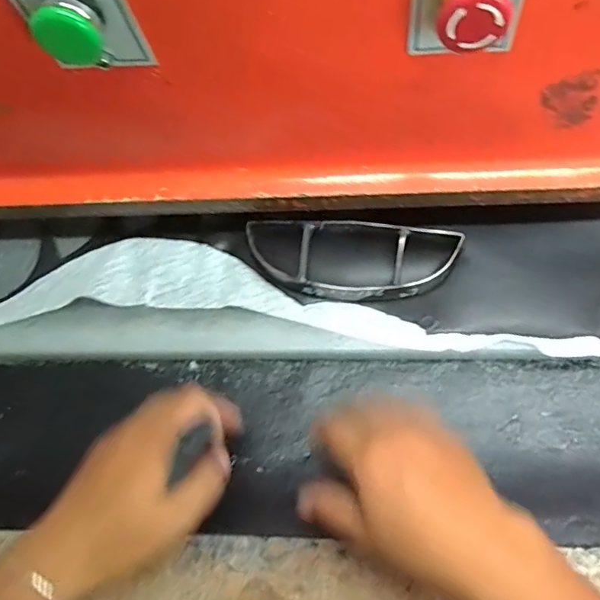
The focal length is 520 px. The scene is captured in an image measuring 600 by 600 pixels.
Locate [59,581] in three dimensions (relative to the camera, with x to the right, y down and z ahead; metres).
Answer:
(-0.128, 0.151, 0.311)

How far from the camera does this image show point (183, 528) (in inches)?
12.84

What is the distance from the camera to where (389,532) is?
0.29 metres

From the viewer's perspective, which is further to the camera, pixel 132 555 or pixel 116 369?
pixel 116 369

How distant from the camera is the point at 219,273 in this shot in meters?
0.48

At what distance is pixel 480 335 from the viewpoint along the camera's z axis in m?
0.43

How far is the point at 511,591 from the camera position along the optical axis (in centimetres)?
27.3

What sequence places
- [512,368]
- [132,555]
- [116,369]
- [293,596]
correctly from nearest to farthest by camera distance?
[132,555], [293,596], [512,368], [116,369]

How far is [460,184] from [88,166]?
0.33 meters

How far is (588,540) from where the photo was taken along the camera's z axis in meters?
0.39

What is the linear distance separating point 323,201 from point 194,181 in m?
0.11

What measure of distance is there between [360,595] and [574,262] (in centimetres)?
31.7

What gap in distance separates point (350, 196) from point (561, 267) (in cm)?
19.6

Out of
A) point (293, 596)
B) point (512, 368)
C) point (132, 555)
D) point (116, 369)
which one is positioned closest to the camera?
point (132, 555)

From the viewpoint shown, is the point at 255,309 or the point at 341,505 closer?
the point at 341,505

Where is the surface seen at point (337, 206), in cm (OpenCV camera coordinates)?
(3.2, -7.9, 42.7)

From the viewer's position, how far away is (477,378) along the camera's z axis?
17.76 inches

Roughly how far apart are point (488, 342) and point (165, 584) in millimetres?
312

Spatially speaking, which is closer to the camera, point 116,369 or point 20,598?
point 20,598

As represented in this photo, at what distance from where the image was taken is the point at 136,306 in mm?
476

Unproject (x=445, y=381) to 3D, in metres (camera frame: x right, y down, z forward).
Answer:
(0.130, 0.071, 0.455)

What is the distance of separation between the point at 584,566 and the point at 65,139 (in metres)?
0.54

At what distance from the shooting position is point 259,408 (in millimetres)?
472
